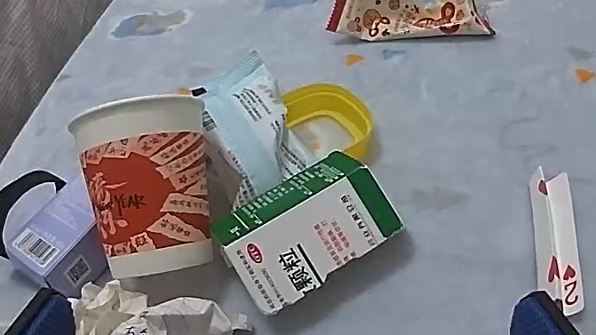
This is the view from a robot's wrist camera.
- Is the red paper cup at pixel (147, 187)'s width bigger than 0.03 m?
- yep
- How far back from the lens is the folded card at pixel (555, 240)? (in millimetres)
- The depth of the folded card at pixel (555, 240) is 239 mm.
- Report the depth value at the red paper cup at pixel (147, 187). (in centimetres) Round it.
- From the viewpoint of this photo, the red paper cup at pixel (147, 187) is 24 cm away.
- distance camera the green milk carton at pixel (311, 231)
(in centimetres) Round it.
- Relative to the camera, the green milk carton at pixel (311, 231) sits at a depth of 25 cm.
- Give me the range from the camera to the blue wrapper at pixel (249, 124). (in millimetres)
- The blue wrapper at pixel (249, 124) has a depth from the camera of 293 mm.
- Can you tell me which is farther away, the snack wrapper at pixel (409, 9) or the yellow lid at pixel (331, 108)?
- Of the pair the snack wrapper at pixel (409, 9) and the yellow lid at pixel (331, 108), the one farther out is the snack wrapper.
